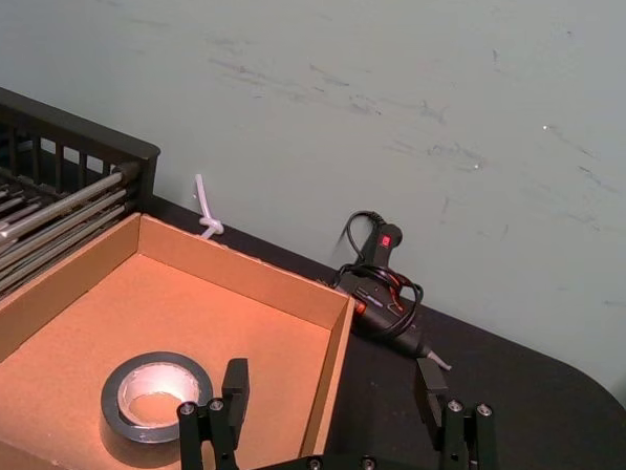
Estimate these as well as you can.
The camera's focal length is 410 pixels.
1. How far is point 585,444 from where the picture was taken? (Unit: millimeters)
approximately 329 mm
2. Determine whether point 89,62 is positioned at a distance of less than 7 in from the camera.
no
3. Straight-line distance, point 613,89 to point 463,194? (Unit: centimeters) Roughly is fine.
approximately 14 cm
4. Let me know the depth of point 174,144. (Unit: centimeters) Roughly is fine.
approximately 43 cm
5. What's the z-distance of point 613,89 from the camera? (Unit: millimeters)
approximately 322 mm
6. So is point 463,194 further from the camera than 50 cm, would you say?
no
